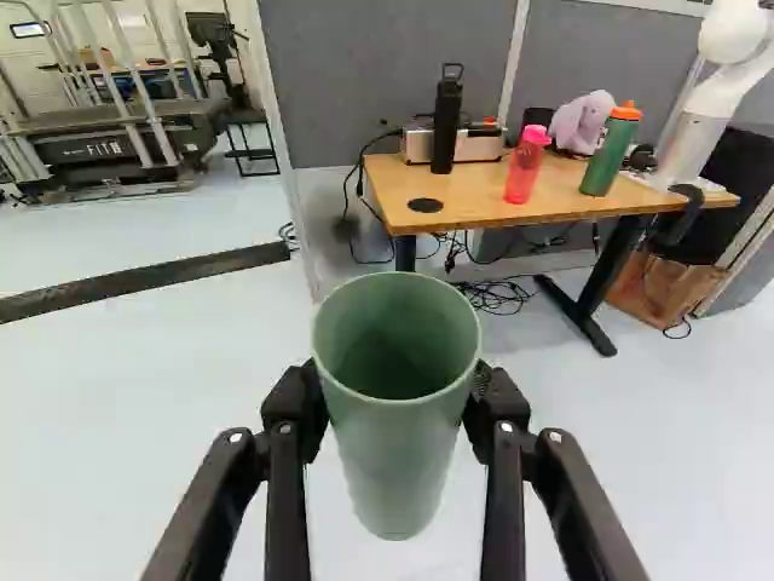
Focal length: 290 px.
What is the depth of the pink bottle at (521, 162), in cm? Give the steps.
Real size ≈ 6.9 cm
Edges: (511, 158), (538, 169)
Size in pixels = √((538 - 511)² + (169 - 158)²) = 29 px
Distance from the camera = focal length × real size / size in pixels = 290 × 6.9 / 29 = 69.0 cm
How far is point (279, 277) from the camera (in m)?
1.60
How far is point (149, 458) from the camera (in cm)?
88.8
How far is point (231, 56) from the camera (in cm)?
458.0
